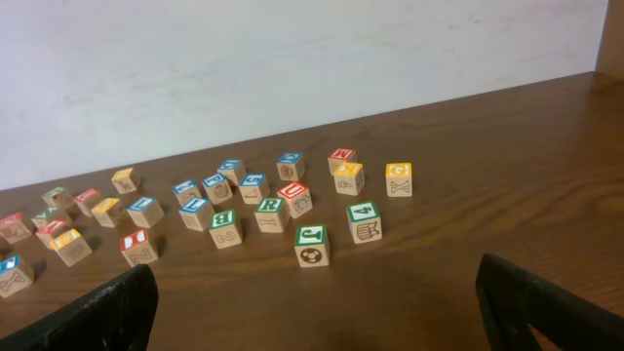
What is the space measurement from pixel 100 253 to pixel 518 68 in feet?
2.488

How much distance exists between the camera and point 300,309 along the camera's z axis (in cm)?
28.2

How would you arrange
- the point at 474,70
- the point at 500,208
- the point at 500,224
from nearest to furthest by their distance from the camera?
the point at 500,224
the point at 500,208
the point at 474,70

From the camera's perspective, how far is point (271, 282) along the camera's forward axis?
0.314m

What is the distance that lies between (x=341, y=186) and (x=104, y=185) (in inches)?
17.92

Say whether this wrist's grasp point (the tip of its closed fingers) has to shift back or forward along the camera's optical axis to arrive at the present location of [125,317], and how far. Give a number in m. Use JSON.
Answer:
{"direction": "back", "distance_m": 0.017}

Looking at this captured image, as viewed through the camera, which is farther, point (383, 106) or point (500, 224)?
point (383, 106)

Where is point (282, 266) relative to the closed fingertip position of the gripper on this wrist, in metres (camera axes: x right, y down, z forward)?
(-0.027, 0.062, 0.234)

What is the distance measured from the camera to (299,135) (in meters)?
0.608

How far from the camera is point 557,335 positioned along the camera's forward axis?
0.065 m

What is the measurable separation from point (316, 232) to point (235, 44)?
38.4 cm

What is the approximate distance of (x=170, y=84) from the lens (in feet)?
1.869

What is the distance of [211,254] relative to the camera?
0.366 m

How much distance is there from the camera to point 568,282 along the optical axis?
255mm

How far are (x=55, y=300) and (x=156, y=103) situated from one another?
36.0cm

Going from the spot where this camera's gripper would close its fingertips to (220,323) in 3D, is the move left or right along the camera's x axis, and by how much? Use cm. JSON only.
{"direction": "left", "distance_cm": 8.0}

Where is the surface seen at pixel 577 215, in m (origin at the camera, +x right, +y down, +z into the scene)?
(0.267, 0.042, 0.311)

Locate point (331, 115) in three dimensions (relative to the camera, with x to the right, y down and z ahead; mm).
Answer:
(46, -114, 620)

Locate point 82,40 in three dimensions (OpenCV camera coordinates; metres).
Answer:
(-0.379, -0.223, 0.524)

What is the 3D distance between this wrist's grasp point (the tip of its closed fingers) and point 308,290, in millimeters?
218

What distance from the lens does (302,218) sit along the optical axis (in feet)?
1.278

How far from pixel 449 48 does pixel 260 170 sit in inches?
15.90

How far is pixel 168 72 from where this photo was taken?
22.02 inches

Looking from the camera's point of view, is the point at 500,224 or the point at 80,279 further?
the point at 80,279

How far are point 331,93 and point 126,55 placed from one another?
36.5 centimetres

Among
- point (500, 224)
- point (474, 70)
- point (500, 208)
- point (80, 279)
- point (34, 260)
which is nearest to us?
point (500, 224)

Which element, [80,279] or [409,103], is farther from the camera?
[409,103]
